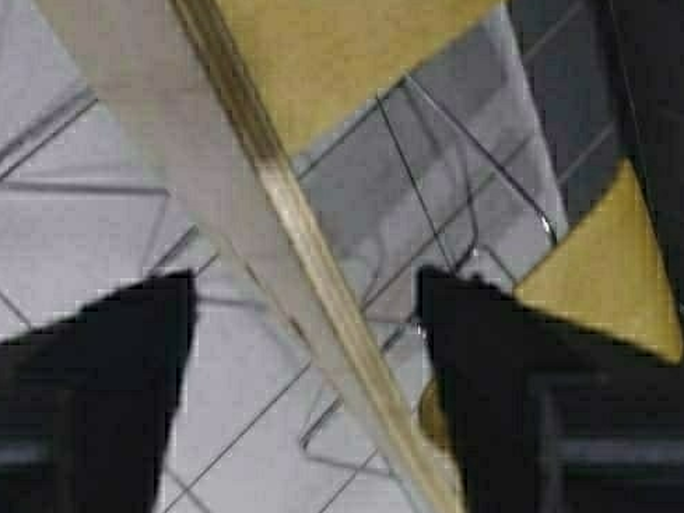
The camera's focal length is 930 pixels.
Camera-to-spot at (547, 115) range in mm? Reply in plain English.
The spot at (547, 115) sits about 1531 mm away.
camera to the spot at (279, 85) distance pls
(in mm) Reply in plain English.
Approximately 709 mm.
What's the camera's distance to the spot at (258, 385) in mm? Reply in plain English.
Looks like 1354 mm.
Please estimate how far the spot at (547, 115) lies from the spot at (279, 85). (in mm) Reply in plain English.
Close to 914 mm.
how far behind the spot at (589, 302), depth-wise, is the spot at (199, 509) in mm? Reply in plain English.
My estimate is 383 mm.
distance from camera to the spot at (125, 169) in mm? Reply in plain English.
1091 mm or so.
